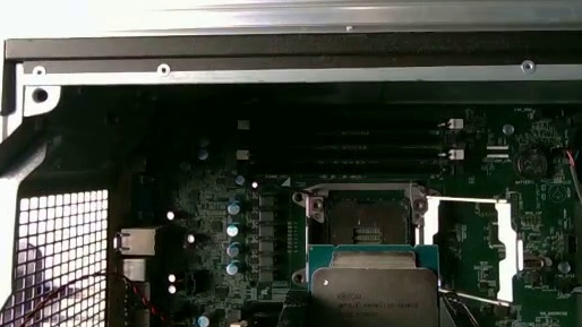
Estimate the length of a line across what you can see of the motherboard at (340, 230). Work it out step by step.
Physical span: about 28.4 cm
Endpoints: (154, 227), (575, 234)
Span in the image = sqrt((575 - 154)^2 + (234 - 227)^2) = 421 px
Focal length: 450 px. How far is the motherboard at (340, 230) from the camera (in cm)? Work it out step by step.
Depth = focal length * physical span / span in the image = 450 * 28.4 / 421 = 30.4 cm
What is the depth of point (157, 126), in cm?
32.1
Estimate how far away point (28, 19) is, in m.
0.344
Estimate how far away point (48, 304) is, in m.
0.226
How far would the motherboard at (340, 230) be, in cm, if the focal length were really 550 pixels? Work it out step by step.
Depth = focal length * physical span / span in the image = 550 * 28.4 / 421 = 37.1 cm
